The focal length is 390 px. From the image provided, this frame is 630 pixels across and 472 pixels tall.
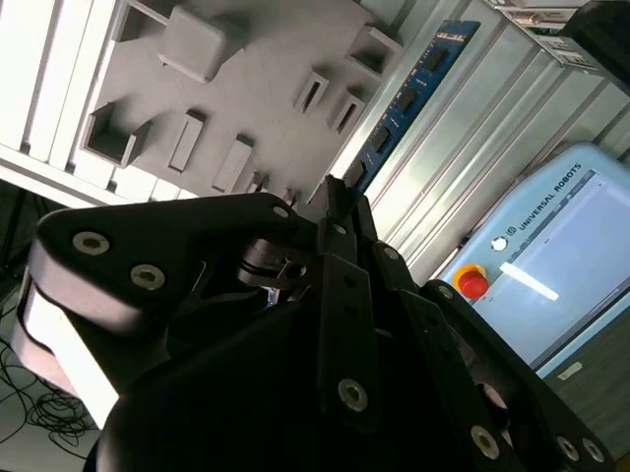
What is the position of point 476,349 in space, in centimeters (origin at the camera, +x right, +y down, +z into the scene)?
(4.6, 3.3, 10.9)

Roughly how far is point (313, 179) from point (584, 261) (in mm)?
315

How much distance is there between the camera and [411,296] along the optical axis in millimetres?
106

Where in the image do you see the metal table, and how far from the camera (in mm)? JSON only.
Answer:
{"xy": [39, 70], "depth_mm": 324}

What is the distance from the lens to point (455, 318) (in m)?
0.117

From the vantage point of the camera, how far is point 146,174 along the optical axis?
1.234 feet

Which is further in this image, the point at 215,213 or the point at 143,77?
the point at 143,77

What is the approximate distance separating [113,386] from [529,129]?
41.6cm

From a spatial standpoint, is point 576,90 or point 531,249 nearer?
point 576,90

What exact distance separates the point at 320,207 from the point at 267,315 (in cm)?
6.8

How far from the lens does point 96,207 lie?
8.2cm

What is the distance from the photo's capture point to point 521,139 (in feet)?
1.250

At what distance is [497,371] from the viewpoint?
103mm

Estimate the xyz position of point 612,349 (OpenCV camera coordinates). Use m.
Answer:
(1.432, 0.560, 1.844)

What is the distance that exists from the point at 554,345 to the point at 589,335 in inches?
1.97

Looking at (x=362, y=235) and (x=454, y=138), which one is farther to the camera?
(x=454, y=138)

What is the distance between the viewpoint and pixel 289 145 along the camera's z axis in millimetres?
363

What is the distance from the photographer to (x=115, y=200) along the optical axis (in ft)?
1.277
